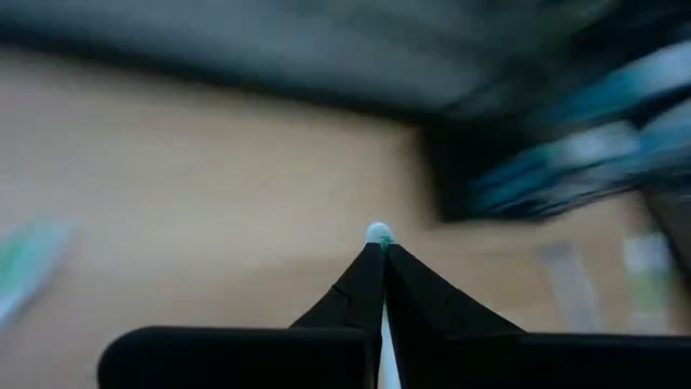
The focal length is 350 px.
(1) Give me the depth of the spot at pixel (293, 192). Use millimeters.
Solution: 206 mm
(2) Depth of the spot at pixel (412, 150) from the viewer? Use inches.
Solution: 10.7 in
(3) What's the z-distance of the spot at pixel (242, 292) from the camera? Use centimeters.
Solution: 17.1 cm
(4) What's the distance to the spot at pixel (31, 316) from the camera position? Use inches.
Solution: 5.1 in
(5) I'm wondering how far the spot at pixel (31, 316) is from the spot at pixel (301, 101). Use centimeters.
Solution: 17.4 cm
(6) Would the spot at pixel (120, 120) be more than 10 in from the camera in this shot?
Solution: no
